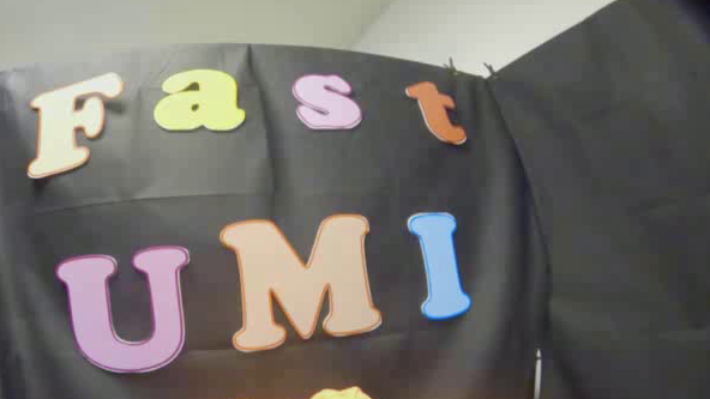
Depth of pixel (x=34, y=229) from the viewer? 66.8 cm from the camera.
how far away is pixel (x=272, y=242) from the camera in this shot 82.0 cm or so.
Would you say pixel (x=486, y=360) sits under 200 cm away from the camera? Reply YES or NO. YES
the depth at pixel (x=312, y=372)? Roughly 75.5 cm.
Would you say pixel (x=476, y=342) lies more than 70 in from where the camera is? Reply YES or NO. NO
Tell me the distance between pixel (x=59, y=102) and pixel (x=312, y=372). Approximately 100.4 cm.
